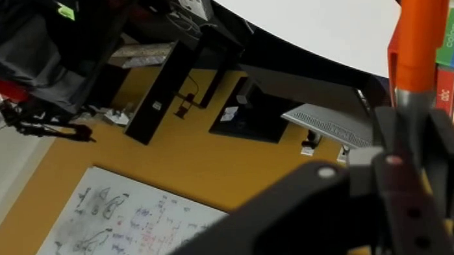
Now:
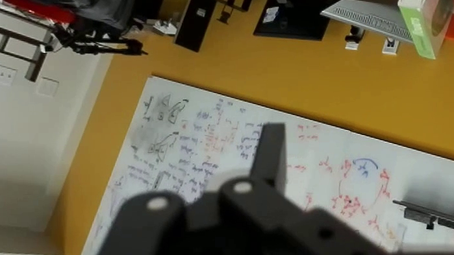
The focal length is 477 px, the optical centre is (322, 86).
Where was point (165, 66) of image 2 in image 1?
[110, 157]
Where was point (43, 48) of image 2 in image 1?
out of view
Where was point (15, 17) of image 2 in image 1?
out of view
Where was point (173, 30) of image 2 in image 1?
[125, 121]
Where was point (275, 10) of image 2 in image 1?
[234, 109]
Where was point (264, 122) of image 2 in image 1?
[208, 223]
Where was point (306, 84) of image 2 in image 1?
[256, 187]
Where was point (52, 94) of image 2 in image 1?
out of view
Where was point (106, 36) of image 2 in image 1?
[55, 118]
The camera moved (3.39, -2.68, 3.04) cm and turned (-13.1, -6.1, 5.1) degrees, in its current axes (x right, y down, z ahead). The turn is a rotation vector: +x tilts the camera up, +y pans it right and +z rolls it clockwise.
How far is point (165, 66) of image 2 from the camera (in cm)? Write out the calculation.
In image 1: (110, 157)
Lens distortion: small
With the camera's turn undone = (110, 157) rotated by (13.1, 6.1, -5.1) degrees = (172, 62)
Disparity in x = 172 - 165 = 7 px, too small to triangulate
Estimated depth: about 327.6 cm
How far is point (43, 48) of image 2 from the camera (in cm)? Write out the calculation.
In image 1: out of view, so can't triangulate
Estimated depth: about 224.1 cm
